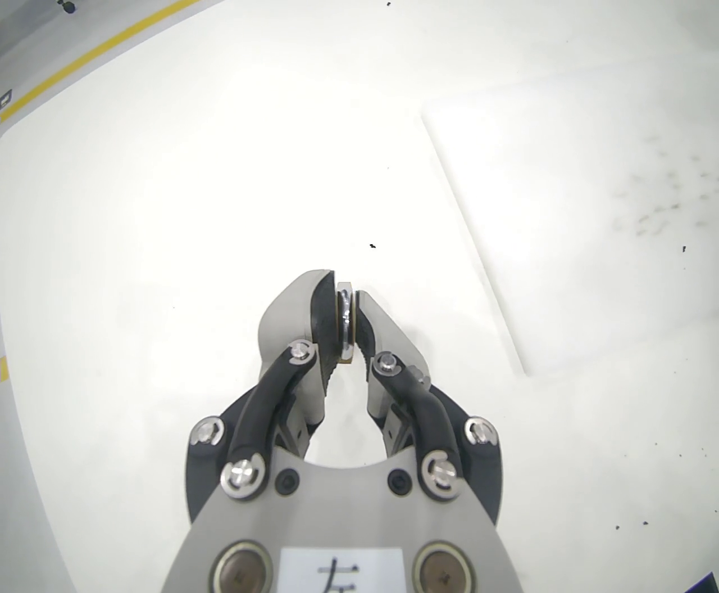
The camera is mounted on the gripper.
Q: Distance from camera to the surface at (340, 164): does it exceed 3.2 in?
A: yes
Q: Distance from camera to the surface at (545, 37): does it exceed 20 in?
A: no
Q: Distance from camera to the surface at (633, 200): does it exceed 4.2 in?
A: yes
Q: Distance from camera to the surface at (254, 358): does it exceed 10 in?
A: no
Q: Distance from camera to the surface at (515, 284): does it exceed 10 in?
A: no
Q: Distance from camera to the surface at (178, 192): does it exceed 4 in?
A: yes
